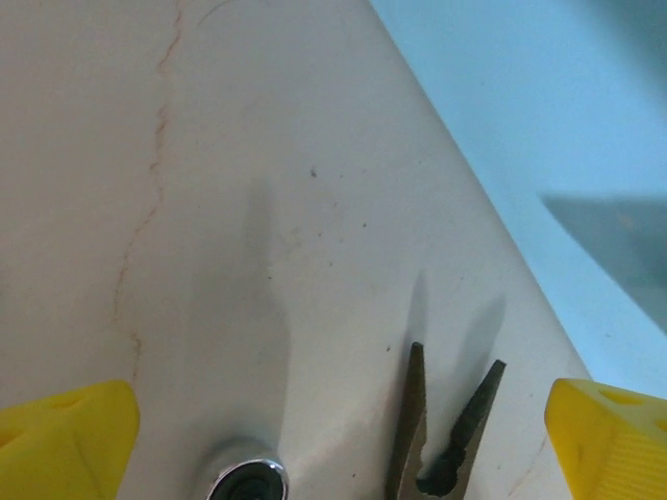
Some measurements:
vertical aim offset for the pliers, gripper frame (centimeters) ... 6.2 down
the pliers approach depth from the fingertips (centimeters) ... 2.6
required lateral move for the pliers ... right
